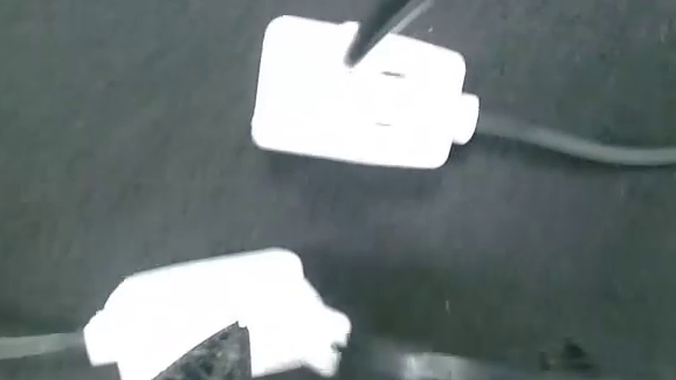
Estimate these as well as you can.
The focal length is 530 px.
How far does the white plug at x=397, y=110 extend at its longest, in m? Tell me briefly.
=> 0.054 meters end to end.
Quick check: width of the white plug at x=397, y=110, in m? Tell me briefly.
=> 0.027 meters wide.
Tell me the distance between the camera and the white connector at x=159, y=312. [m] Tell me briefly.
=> About 0.138 meters from the camera.
